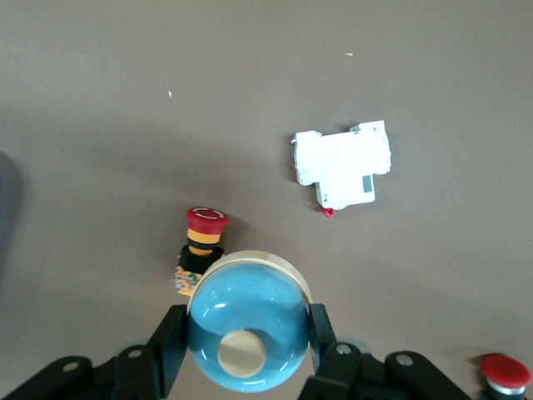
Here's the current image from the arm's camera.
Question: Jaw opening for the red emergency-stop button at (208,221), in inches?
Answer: 1.4 inches

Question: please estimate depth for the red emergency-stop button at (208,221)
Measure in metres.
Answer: 0.279 metres

